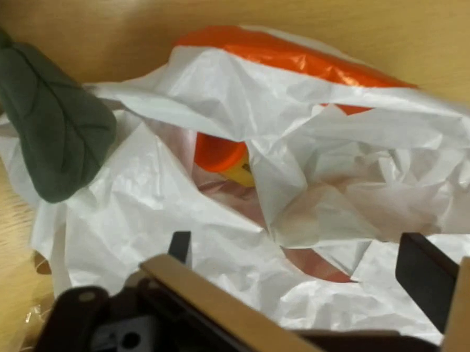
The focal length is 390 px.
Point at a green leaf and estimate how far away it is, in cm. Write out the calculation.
Position in the image: (61, 118)
Endpoints: (32, 46), (87, 184)
Apparent span = √((87 − 32)² + (184 − 46)²) = 149 px
True span ≈ 7.5 cm
Depth = focal length × true span ÷ apparent span = 390 × 7.5 ÷ 149 = 19.6 cm
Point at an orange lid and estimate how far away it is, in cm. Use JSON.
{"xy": [218, 154], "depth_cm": 29.2}
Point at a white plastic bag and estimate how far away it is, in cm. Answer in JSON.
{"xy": [379, 162], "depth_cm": 29.4}
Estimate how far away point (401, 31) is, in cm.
34.7
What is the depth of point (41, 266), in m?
0.318
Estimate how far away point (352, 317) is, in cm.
28.1
